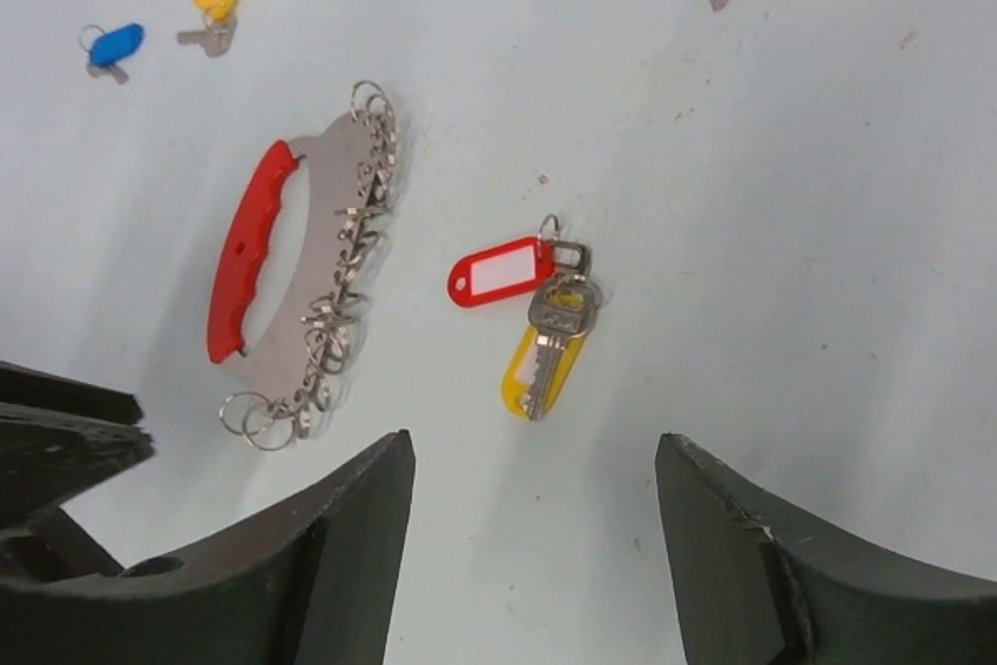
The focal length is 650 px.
To make the blue tag at 117,45 bump the silver key at 562,311 by a sideways shove, should the shove go rightward or leftward, as the camera sees it? Format: JSON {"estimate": "rightward"}
If the yellow tag at 522,366 should be pushed away from the blue tag at 117,45, do the fingers go on its left or right side in the camera image? Format: JSON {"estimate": "left"}
If fog creeps into the image from the top edge, which of the silver key at 562,311 or the blue tag at 117,45 is swallowed first? Format: JSON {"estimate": "the blue tag"}
Seen from the camera, does reaching the red grip at 245,250 from its right put the hand between the yellow tag at 522,366 and the red grip at 245,250? Format: JSON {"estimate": "yes"}
If a sheet were pulled sideways across the picture so it covered the red tag at 510,270 before the red grip at 245,250, which side would it come from, left or right? Format: JSON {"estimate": "right"}
